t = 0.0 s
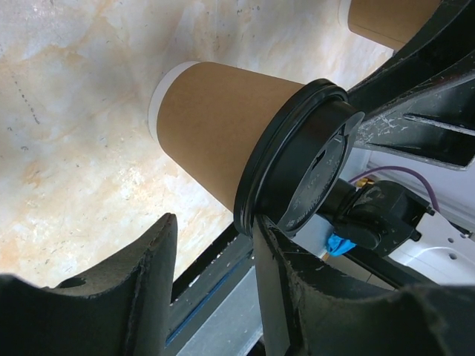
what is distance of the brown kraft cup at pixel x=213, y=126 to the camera It's roughly 15.5 cm from the lens.
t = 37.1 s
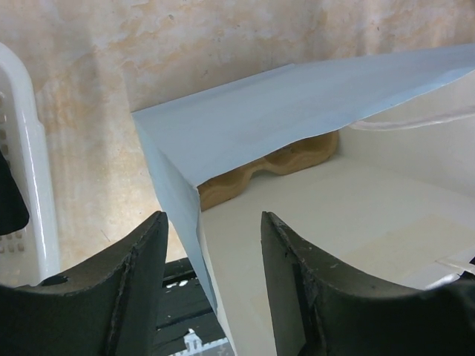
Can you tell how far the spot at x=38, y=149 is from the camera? Estimated at 23.3 cm.
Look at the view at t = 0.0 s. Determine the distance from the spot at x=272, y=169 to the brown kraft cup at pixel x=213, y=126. They're about 3.8 cm apart.
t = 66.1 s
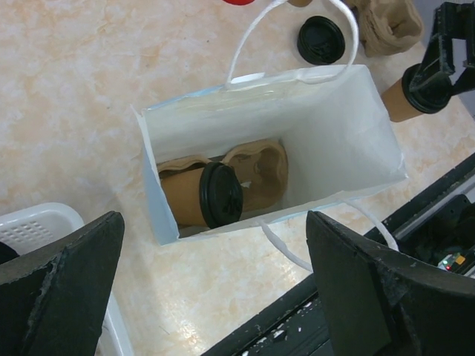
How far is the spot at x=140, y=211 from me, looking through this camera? 47.9 cm, roughly.
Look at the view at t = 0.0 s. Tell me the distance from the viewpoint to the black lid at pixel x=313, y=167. 14.3 cm or so.
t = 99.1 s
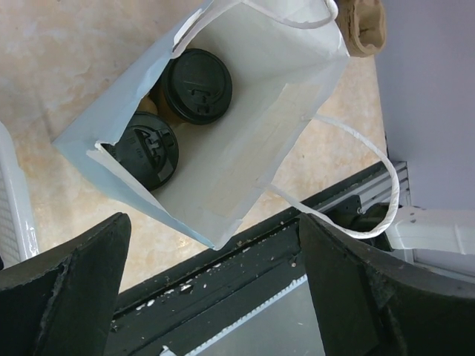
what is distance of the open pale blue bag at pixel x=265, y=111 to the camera About 31.7 cm.
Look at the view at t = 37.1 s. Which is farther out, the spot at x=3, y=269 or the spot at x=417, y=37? I think the spot at x=417, y=37.
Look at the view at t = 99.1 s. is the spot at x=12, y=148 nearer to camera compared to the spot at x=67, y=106 yes
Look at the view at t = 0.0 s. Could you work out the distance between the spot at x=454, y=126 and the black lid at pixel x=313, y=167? roughly 10.7 cm
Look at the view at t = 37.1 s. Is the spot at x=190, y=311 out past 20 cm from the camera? yes
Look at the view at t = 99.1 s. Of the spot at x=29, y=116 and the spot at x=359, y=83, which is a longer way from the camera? It's the spot at x=359, y=83.
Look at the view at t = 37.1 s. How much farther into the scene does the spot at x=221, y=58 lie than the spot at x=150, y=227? It's 25.5 cm deeper.
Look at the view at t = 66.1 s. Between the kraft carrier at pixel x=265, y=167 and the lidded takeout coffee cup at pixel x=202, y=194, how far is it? Close to 16.0 cm.
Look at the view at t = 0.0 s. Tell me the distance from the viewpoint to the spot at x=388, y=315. The camera is 3.9 cm from the spot at x=388, y=315.
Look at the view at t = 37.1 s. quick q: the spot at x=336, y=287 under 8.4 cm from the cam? yes
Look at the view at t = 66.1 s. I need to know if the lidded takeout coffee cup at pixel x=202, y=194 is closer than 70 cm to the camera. yes
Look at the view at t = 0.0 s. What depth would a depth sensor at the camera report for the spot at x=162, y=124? Looks like 18.0 cm.
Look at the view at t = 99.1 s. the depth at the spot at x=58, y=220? The depth is 39.9 cm.
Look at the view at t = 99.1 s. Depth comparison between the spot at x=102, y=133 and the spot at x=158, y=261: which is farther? The spot at x=158, y=261.
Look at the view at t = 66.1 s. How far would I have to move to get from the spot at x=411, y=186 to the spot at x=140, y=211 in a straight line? Looks like 49.8 cm.
